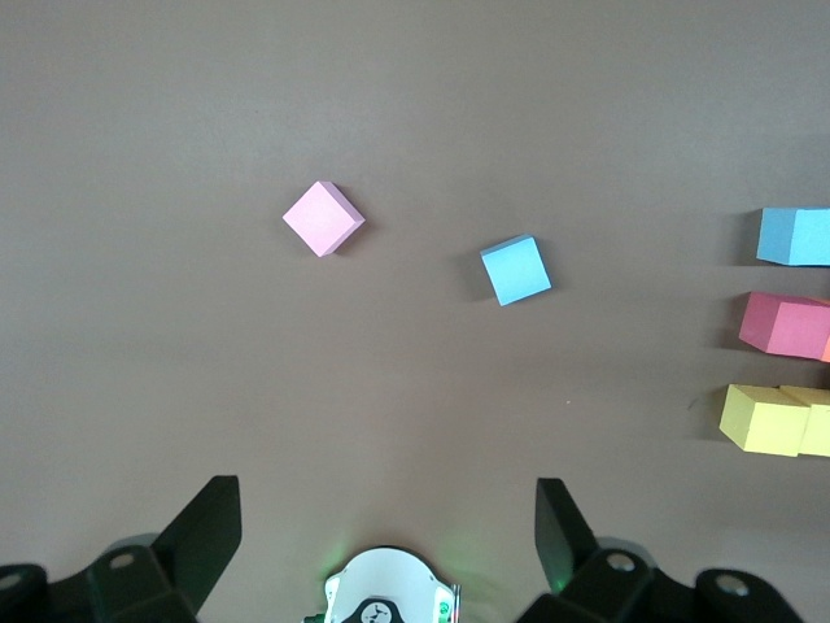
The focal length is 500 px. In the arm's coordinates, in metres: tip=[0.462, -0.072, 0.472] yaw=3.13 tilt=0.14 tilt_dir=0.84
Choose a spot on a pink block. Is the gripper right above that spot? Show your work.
Pink block: pixel (324, 219)
Spot straight below the gripper: (446, 293)
Offset right in the image ≈ -0.133 m
Offset up in the image ≈ 0.093 m
Image right, in the arm's axes = (cos(yaw), sin(yaw)) = (cos(3.13), sin(3.13)) = (-1.000, 0.012)
Image up, in the arm's axes = (-sin(yaw), cos(yaw)) = (-0.012, -1.000)
Move = offset right × image right + offset up × image up = -0.133 × (-1.000, 0.012) + 0.093 × (-0.012, -1.000) = (0.132, -0.095) m
New position = tip + move = (0.462, -0.072) + (0.132, -0.095) = (0.594, -0.167) m
Length of the move = √(0.132² + (-0.095)²) = 0.163 m
Lined up (within 0.02 m)? 0.163 ≥ 0.02, so no
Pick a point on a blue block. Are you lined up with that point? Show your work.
Blue block: pixel (514, 265)
Spot straight below the gripper: (446, 293)
Offset right in the image ≈ 0.078 m
Offset up in the image ≈ 0.041 m
Image right, in the arm's axes = (cos(yaw), sin(yaw)) = (cos(3.13), sin(3.13)) = (-1.000, 0.012)
Image up, in the arm's axes = (-sin(yaw), cos(yaw)) = (-0.012, -1.000)
Move = offset right × image right + offset up × image up = 0.078 × (-1.000, 0.012) + 0.041 × (-0.012, -1.000) = (-0.078, -0.040) m
New position = tip + move = (0.462, -0.072) + (-0.078, -0.040) = (0.384, -0.112) m
Length of the move = √((-0.078)² + (-0.040)²) = 0.088 m
Lined up (within 0.02 m)? 0.088 ≥ 0.02, so no
